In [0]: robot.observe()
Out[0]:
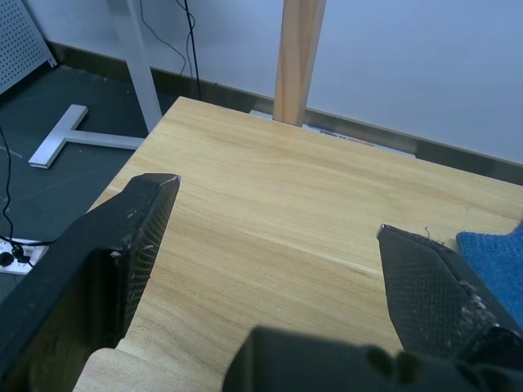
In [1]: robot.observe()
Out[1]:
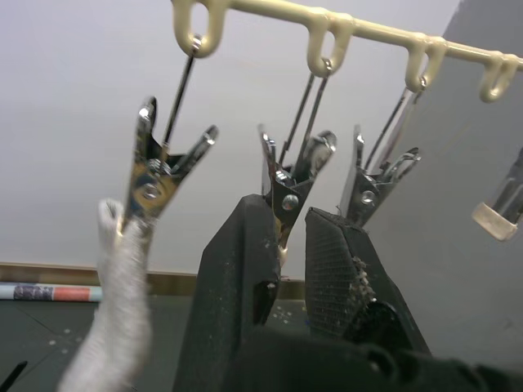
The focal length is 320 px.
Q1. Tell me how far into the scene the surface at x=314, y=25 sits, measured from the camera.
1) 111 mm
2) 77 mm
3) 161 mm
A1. 3)

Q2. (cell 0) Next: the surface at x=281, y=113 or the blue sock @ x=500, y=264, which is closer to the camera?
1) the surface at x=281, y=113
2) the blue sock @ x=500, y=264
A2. 2)

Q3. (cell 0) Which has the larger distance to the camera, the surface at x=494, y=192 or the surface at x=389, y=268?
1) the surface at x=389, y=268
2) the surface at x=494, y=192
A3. 2)

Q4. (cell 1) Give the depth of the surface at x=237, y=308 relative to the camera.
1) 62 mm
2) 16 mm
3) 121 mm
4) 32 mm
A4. 1)

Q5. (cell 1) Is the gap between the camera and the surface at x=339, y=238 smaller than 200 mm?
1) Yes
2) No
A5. 1)

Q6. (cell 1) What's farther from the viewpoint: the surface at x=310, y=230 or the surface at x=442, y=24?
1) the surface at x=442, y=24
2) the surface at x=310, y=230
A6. 1)

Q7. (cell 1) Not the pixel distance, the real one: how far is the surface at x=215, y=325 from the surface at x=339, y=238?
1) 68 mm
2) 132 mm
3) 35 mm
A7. 3)

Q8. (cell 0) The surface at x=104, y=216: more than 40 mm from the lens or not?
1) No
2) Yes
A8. 2)

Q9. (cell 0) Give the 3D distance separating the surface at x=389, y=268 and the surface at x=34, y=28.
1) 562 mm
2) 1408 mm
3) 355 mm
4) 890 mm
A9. 2)

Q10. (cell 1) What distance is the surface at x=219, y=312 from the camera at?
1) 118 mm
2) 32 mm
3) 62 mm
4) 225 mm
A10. 3)

